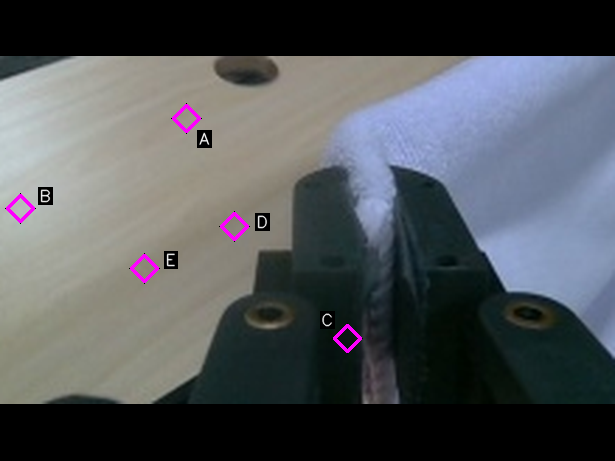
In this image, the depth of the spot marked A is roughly 0.40 m.
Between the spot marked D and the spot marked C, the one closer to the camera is the spot marked C.
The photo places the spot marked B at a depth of 0.33 m.
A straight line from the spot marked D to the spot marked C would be 0.26 m long.
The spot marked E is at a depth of 0.31 m.
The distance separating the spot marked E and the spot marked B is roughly 0.08 m.
